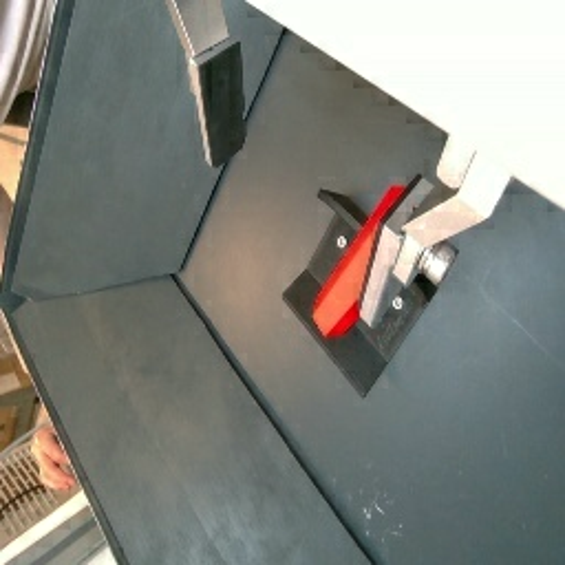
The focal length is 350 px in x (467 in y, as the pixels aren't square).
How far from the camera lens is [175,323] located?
49.0 cm

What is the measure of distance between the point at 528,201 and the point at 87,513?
1.838 feet

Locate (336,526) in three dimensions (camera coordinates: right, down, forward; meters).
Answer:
(0.070, 0.213, 0.398)

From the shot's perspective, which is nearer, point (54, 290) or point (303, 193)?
point (303, 193)

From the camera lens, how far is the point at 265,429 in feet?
1.436

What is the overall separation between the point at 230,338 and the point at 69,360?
22.1 centimetres

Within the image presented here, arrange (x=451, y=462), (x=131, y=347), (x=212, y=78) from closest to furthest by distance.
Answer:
(x=212, y=78) → (x=451, y=462) → (x=131, y=347)

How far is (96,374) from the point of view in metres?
0.461

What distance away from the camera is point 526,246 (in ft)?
0.991

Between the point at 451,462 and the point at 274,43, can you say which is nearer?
the point at 451,462

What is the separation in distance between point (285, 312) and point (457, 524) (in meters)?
0.247

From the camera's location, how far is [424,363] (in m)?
0.352

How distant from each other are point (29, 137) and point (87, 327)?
0.197 metres

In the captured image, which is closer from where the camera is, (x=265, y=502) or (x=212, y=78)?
(x=212, y=78)

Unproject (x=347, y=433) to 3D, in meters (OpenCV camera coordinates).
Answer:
(0.083, 0.132, 0.400)

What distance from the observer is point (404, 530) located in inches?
14.74

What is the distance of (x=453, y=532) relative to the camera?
1.147ft

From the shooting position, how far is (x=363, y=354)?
36.6 centimetres

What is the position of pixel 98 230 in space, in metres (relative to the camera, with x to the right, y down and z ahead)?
(-0.244, -0.053, 0.470)

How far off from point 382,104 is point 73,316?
458 millimetres

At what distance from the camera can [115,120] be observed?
0.414m

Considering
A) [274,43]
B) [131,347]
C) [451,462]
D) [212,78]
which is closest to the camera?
[212,78]

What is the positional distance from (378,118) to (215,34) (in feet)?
0.854
